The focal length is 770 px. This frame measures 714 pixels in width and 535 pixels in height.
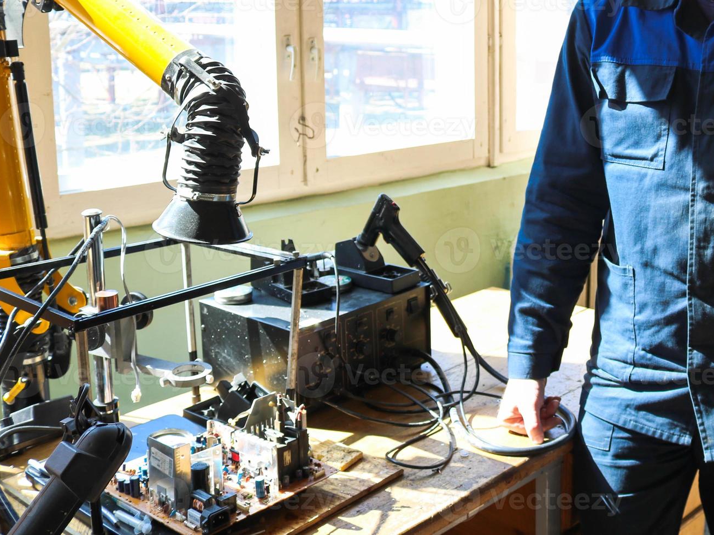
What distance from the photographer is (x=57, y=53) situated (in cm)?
181

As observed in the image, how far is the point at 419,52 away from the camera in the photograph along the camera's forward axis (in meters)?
2.71

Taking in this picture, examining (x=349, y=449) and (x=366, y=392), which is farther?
(x=366, y=392)

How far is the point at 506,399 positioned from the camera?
4.14 feet

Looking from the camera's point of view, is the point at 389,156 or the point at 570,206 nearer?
the point at 570,206

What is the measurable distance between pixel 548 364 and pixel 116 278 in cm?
105

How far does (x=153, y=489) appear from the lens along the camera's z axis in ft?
3.30

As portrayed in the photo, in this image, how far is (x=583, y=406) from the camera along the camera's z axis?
48.0 inches

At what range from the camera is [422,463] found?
1180 mm

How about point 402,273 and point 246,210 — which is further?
point 246,210

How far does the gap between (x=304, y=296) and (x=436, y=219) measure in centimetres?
132

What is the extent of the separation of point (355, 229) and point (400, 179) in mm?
340

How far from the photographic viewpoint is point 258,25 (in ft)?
7.05

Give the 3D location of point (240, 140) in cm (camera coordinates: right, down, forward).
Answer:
(-13, -14, 87)

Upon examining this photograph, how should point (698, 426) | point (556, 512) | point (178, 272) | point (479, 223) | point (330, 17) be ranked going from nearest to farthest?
point (698, 426) → point (556, 512) → point (178, 272) → point (330, 17) → point (479, 223)

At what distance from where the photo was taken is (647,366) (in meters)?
1.12

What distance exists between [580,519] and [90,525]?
76cm

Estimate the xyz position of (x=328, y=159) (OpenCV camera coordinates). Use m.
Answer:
(-0.09, -0.33, 2.35)

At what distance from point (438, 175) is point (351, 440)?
1642 mm

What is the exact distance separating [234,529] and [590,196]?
71cm

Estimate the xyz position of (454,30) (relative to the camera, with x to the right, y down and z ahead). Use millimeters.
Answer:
(352, -852, 2775)

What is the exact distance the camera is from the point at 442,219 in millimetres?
2677

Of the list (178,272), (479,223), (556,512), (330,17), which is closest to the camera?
(556,512)
